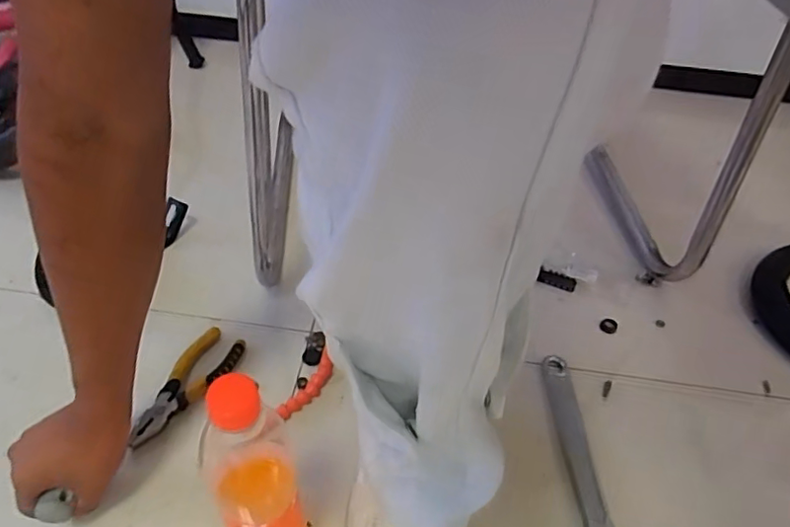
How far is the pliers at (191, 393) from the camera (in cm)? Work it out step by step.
Edges: (128, 445), (244, 341)
True span parallel to the image plane ≈ 16.6 cm
Apparent span = √((244 − 128)² + (445 − 341)²) = 156 px
Focal length ≈ 560 px
Depth = focal length × true span ÷ apparent span = 560 × 16.6 ÷ 156 = 59.6 cm
